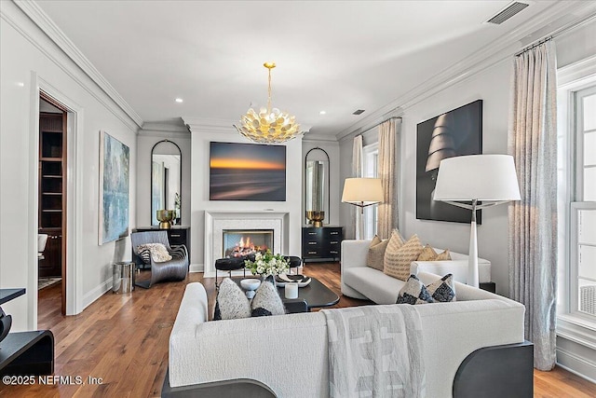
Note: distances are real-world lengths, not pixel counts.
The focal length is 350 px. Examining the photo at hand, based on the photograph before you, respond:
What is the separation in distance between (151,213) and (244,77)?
375cm

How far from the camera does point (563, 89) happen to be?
2.70 metres

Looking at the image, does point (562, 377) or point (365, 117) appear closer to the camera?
point (562, 377)

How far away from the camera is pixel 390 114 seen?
5227mm

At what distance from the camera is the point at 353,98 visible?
16.0 ft

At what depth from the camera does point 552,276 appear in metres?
2.58

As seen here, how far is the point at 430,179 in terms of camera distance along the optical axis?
422 cm

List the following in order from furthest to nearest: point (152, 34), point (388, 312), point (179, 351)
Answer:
point (152, 34), point (388, 312), point (179, 351)

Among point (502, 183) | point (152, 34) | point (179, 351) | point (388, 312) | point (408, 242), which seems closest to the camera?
point (179, 351)

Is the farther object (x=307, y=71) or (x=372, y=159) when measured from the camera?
(x=372, y=159)

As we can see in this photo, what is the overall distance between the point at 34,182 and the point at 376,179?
3872mm

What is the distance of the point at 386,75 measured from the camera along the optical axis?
4020mm

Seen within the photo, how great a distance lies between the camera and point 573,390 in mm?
2293

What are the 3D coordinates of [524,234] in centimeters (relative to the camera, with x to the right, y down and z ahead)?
(181, 28, 276)

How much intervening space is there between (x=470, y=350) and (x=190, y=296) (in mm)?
1416

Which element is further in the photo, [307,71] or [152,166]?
[152,166]

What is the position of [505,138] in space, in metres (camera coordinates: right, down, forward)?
(1.90, -0.56, 3.19)

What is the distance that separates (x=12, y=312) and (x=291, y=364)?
7.89ft

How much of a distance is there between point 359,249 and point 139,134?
4758 mm

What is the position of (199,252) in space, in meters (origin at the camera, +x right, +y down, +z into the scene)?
(-1.80, 0.97, 6.34)

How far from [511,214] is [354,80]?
2.30m

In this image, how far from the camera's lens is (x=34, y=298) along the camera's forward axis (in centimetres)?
286

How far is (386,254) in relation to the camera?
391 cm
